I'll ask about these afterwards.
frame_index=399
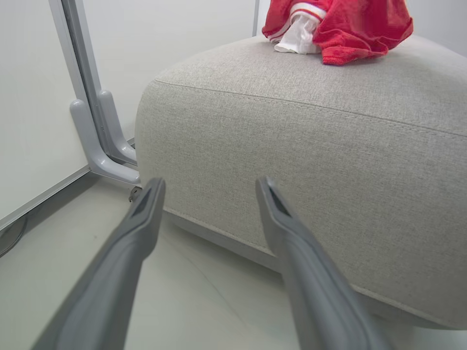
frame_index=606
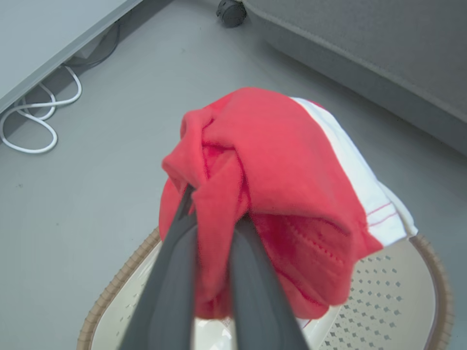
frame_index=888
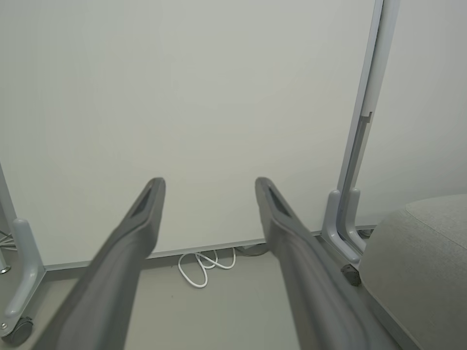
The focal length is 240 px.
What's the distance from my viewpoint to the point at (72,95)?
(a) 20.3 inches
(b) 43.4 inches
(a)
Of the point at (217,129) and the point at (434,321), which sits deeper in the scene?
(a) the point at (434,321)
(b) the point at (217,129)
(b)
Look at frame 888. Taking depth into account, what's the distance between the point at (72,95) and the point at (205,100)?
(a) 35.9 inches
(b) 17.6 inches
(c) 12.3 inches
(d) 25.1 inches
(c)
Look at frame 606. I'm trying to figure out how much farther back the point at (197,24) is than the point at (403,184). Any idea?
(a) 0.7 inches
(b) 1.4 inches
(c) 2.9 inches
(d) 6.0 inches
(d)
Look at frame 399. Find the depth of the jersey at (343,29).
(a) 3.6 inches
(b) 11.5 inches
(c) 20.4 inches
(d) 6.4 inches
(b)
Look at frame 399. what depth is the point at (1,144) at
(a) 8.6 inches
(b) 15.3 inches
(b)
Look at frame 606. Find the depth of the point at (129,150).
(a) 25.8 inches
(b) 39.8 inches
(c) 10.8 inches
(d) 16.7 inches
(d)
